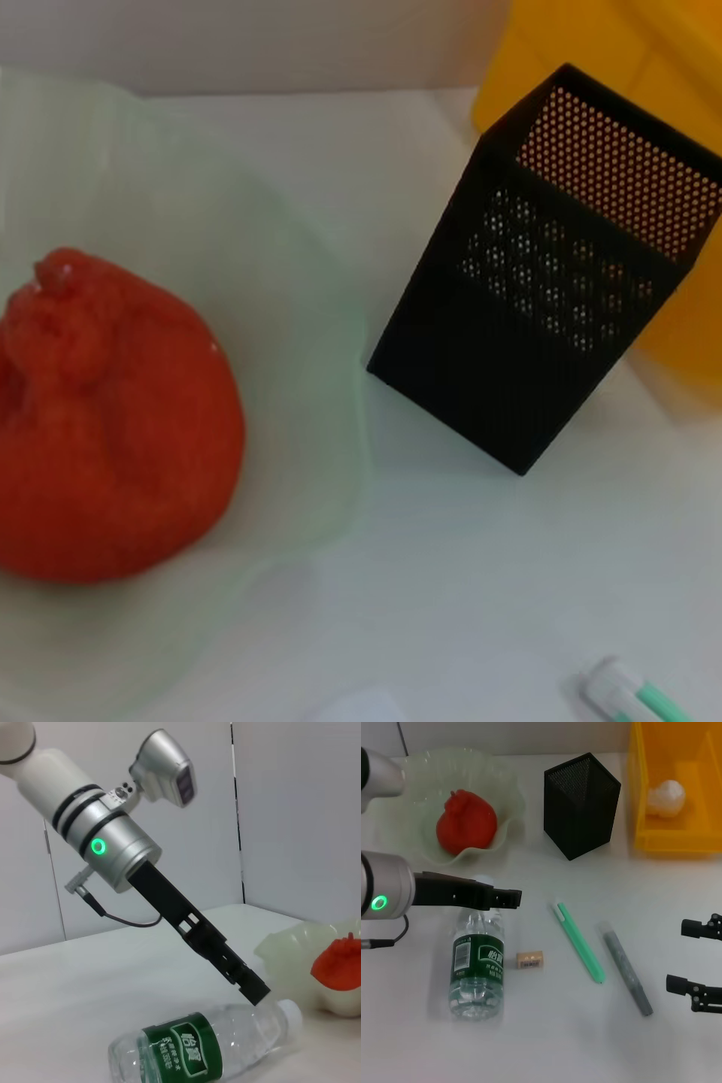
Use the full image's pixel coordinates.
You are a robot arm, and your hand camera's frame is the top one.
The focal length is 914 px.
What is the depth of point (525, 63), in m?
0.44
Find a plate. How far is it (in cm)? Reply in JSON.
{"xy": [313, 378], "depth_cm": 29.6}
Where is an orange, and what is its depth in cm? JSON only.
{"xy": [78, 437], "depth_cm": 22.7}
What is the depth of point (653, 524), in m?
0.36
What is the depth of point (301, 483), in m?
0.28
